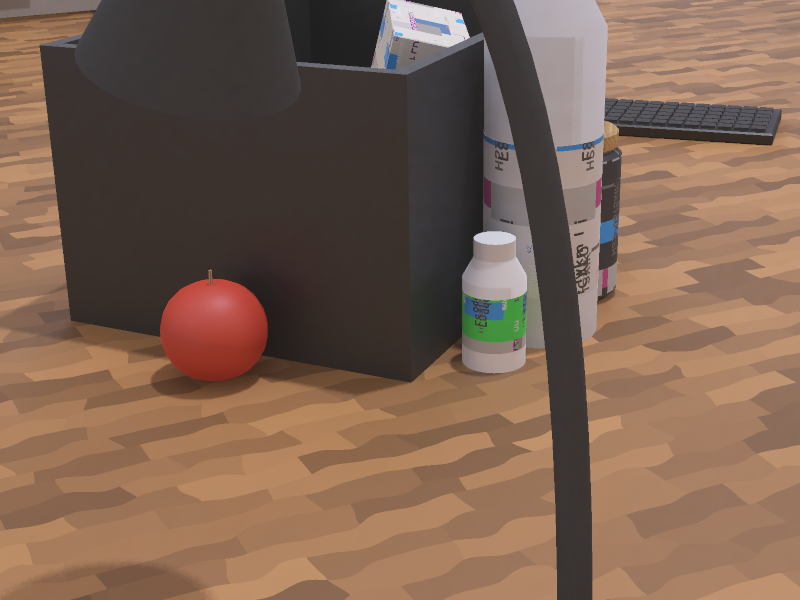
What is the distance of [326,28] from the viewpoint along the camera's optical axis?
1.329m

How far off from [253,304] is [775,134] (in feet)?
2.799

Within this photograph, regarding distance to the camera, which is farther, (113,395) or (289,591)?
(113,395)

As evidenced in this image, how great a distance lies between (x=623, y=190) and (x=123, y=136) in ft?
1.921

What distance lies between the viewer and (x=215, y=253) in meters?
0.993

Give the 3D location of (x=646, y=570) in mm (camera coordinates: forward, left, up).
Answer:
(726, -133, -146)

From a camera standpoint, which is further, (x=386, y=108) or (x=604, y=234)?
(x=604, y=234)

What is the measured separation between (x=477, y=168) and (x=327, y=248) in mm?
142

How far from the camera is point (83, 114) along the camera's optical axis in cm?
100.2

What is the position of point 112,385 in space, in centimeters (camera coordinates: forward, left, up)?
(96.1, 20.5, -6.1)

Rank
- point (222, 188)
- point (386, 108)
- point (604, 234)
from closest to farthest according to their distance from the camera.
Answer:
point (386, 108) → point (222, 188) → point (604, 234)

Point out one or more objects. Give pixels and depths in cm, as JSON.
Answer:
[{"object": "bottle", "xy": [494, 306], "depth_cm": 95.0}]

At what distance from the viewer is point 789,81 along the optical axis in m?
1.857

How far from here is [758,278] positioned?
3.740 feet

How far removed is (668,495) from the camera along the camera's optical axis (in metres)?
0.801

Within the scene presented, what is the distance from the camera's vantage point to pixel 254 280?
98.6cm

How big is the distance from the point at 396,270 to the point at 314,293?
0.071m

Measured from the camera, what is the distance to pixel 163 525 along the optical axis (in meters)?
0.779
